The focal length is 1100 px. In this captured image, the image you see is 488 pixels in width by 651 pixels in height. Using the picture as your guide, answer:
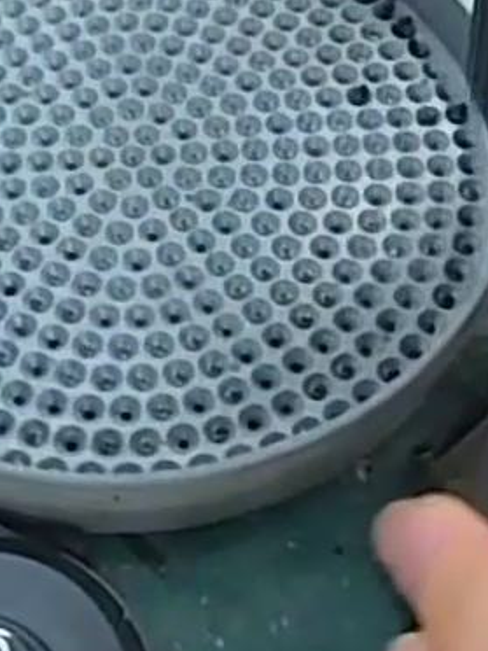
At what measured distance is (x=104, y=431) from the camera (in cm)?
14.7

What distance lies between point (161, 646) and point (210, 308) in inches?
1.83

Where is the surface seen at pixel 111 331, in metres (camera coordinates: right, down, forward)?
(-0.019, 0.001, 0.155)

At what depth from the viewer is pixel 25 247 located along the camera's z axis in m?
0.16

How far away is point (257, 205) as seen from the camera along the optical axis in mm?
167

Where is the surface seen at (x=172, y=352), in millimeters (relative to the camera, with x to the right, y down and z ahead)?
(-10, 4, 154)

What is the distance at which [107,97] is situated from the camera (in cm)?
17.6

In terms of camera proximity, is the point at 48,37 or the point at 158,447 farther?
the point at 48,37

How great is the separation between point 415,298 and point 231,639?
0.178 feet

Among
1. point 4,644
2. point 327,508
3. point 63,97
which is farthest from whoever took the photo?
point 63,97

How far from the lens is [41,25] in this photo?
0.18 metres

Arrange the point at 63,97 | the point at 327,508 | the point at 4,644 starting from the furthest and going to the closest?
the point at 63,97
the point at 327,508
the point at 4,644

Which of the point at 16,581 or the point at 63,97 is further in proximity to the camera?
the point at 63,97

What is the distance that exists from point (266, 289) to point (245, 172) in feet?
0.07

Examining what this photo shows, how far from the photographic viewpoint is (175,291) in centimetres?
15.9

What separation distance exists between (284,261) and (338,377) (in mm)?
20

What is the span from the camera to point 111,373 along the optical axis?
15.2 cm

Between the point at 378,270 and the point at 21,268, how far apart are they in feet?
0.17

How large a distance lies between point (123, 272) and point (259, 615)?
5.2cm

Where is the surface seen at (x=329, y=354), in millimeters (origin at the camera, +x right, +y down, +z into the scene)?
(12, 4, 155)

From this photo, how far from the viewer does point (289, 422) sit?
149mm

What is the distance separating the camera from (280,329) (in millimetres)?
156
